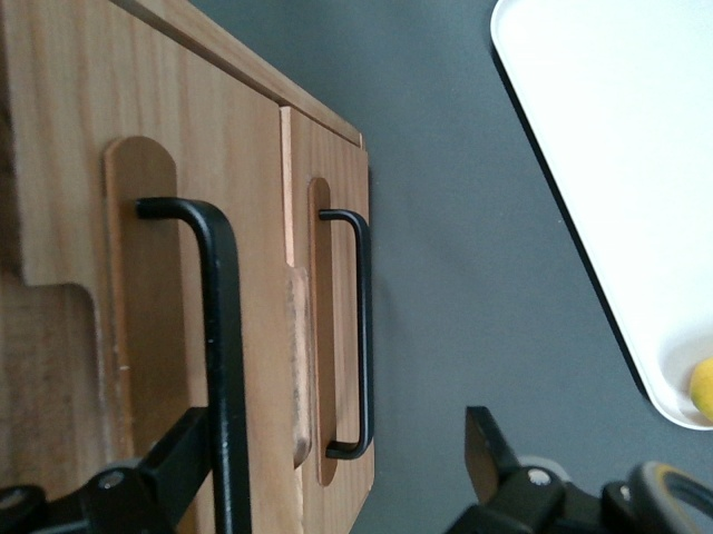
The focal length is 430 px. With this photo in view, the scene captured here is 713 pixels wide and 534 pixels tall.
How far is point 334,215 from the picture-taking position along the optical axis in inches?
11.11

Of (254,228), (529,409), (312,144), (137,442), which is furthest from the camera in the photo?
(529,409)

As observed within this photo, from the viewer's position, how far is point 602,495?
0.09 metres

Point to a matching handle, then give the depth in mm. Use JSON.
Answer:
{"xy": [363, 334], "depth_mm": 278}

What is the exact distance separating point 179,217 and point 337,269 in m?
0.18

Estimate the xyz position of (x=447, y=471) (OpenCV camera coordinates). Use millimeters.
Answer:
(82, 195, 408)

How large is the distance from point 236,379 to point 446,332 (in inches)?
11.14

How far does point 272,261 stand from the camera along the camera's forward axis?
0.24 meters

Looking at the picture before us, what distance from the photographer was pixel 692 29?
0.32m

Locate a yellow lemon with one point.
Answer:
[702,389]

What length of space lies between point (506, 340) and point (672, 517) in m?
0.31

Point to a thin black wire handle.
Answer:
(223, 334)

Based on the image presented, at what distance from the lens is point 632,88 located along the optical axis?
0.33 m

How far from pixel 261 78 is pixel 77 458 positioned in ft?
0.62

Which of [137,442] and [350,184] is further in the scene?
[350,184]

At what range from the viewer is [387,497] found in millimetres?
431

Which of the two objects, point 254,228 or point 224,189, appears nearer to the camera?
point 224,189

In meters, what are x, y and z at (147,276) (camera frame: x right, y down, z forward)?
(-0.075, 0.003, 0.149)

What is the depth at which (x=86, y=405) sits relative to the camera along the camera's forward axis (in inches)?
5.19

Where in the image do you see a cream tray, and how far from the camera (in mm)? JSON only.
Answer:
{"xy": [602, 134], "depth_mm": 343}

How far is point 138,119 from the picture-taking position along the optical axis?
0.15 metres
